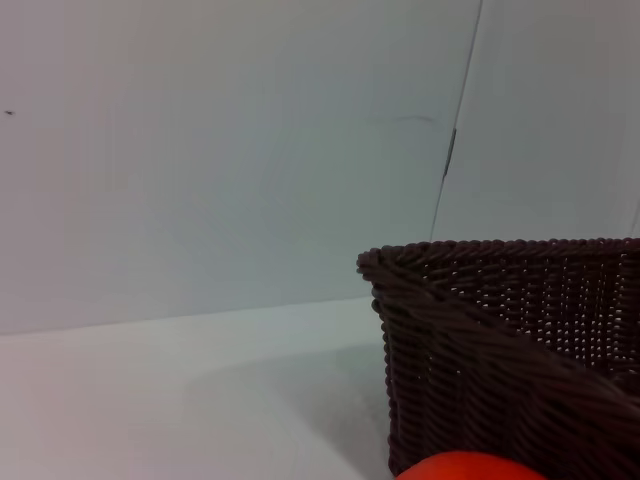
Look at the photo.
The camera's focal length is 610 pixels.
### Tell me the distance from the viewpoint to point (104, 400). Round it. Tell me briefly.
About 46 cm.

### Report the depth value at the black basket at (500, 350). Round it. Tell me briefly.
Around 31 cm.

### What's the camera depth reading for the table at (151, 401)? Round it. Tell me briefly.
About 47 cm.

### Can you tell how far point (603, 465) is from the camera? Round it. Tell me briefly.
28 cm from the camera.

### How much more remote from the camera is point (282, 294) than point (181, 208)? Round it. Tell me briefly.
Looks like 8 cm.

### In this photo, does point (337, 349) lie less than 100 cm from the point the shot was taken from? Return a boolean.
true

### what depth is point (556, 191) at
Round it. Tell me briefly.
Looks like 69 cm.

